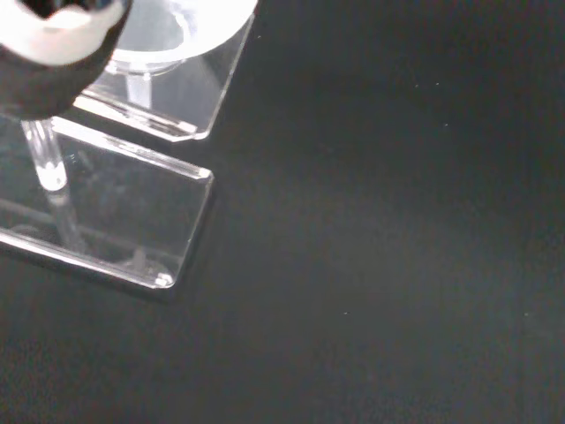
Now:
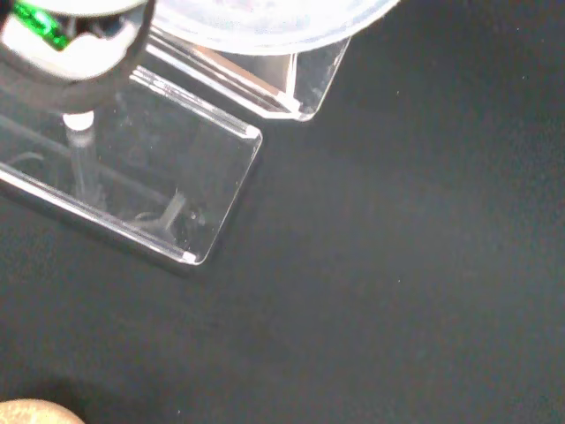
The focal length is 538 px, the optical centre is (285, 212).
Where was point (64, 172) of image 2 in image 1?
[48, 227]
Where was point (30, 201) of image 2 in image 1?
[21, 255]
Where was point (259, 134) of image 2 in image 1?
[210, 174]
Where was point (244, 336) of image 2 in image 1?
[215, 344]
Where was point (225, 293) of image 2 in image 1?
[195, 309]
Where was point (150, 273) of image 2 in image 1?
[128, 300]
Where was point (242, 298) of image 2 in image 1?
[210, 311]
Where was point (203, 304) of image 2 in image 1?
[177, 321]
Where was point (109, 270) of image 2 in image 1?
[93, 303]
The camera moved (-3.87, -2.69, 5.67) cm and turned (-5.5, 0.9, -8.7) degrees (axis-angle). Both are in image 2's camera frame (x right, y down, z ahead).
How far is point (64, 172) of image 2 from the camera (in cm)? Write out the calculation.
Same point in image 1: (48, 227)
Lens distortion: small
Without the rotation = (48, 227) rotated by (5.5, -0.9, 8.7) degrees = (41, 138)
Disparity in y = 138 - 172 = -34 px
Pixels from centre = 138 - 212 = -74 px
Depth = (focal length * move down - pixels from centre * move ahead) / disparity = (538 * (-2.69) - (-74) * 5.67) / (-34) = (-1447.22 - (-419.58)) / (-34) = -1027.64 / (-34) = 30.2 cm
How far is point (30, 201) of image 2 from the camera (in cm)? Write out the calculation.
Same point in image 1: (21, 255)
Lens distortion: small
Without the rotation = (21, 255) rotated by (5.5, -0.9, 8.7) degrees = (11, 162)
Disparity in y = 162 - 201 = -39 px
Pixels from centre = 162 - 212 = -50 px
Depth = (focal length * move down - pixels from centre * move ahead) / disparity = (538 * (-2.69) - (-50) * 5.67) / (-39) = (-1447.22 - (-283.5)) / (-39) = -1163.72 / (-39) = 29.8 cm
